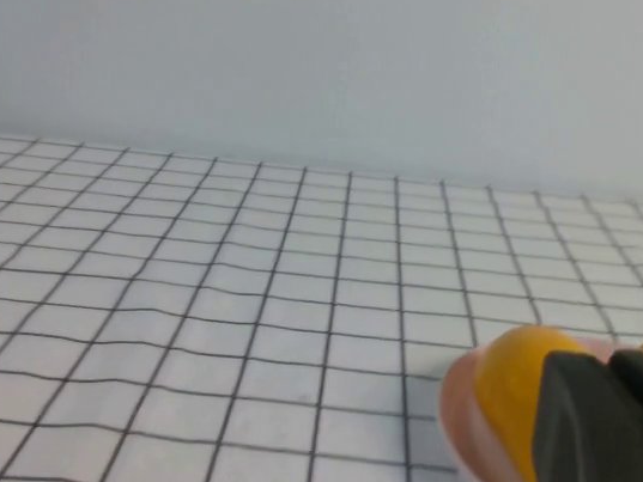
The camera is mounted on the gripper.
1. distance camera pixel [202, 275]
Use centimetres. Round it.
54 centimetres.
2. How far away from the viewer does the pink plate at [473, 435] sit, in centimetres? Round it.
38 centimetres.
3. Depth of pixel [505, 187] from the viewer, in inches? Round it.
30 inches.
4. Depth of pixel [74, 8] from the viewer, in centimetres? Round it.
71 centimetres.
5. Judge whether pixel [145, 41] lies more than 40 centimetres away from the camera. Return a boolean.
True
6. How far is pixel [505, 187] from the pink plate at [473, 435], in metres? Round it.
0.42 metres.
